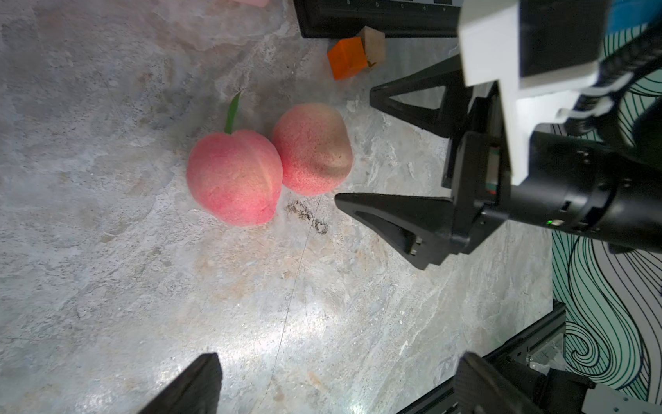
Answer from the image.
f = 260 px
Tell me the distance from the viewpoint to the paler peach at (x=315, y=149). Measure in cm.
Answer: Approx. 23.5 cm
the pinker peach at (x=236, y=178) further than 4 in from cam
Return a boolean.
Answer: True
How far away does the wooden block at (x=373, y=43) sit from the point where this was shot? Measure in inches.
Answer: Approx. 12.1 in
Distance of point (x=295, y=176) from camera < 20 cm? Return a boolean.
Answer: False
